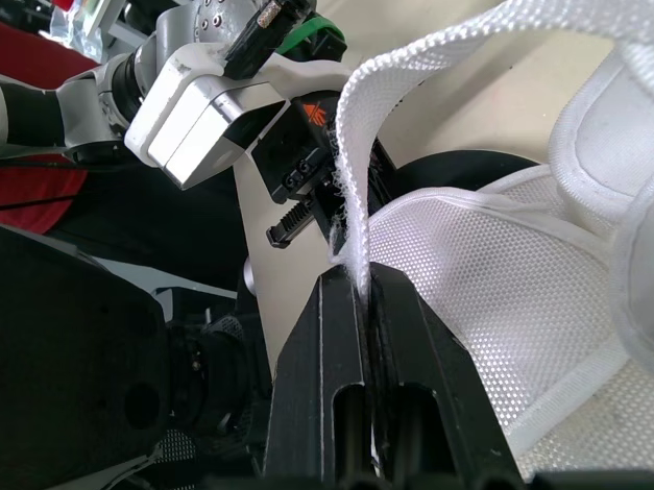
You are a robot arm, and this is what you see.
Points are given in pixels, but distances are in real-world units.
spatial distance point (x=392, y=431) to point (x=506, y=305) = 8 cm
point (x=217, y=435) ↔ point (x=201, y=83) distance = 33 cm
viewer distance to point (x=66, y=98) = 31 cm
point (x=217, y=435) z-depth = 37 cm
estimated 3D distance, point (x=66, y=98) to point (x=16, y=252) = 13 cm
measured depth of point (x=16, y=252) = 24 cm
